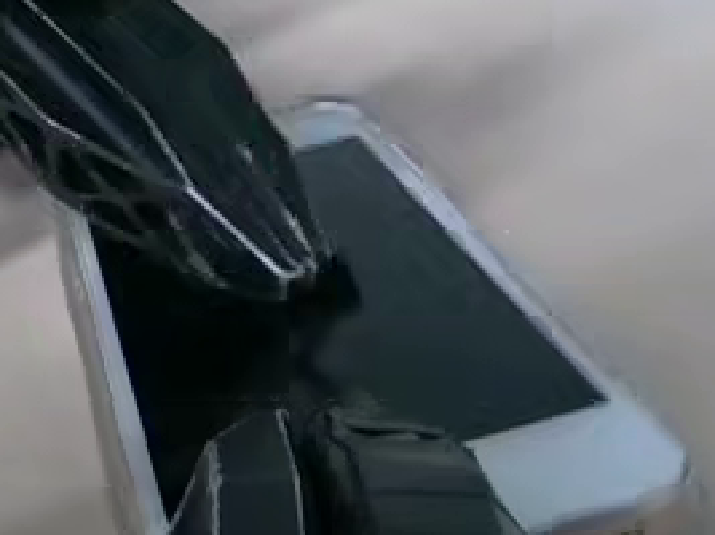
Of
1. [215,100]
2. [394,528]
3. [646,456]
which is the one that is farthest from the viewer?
[215,100]

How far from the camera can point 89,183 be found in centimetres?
13.9

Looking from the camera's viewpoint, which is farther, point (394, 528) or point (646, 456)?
point (646, 456)

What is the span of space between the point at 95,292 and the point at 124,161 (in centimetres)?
1.8

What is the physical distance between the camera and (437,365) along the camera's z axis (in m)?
0.126

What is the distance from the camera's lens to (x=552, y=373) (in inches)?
4.89

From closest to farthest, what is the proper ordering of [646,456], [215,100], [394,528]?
[394,528] → [646,456] → [215,100]

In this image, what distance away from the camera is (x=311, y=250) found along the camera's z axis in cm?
13.4

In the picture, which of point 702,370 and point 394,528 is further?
point 702,370

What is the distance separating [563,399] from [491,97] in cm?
8.8

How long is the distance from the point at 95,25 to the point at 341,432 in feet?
0.258

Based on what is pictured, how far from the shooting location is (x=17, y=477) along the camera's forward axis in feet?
0.414

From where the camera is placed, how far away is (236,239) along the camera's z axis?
0.428ft

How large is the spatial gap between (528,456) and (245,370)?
0.034m

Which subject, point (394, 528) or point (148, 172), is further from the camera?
point (148, 172)

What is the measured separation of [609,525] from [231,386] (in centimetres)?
4.4

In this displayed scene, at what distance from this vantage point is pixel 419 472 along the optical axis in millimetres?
78

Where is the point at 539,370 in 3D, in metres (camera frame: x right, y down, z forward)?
(0.020, 0.012, 0.125)

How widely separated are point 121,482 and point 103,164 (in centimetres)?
4.2

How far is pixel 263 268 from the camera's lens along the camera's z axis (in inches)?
5.16

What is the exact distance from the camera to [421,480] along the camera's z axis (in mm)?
76

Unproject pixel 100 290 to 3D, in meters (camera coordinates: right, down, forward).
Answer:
(-0.034, 0.003, 0.139)

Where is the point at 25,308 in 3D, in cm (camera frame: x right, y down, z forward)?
(-5.0, 0.6, 15.4)
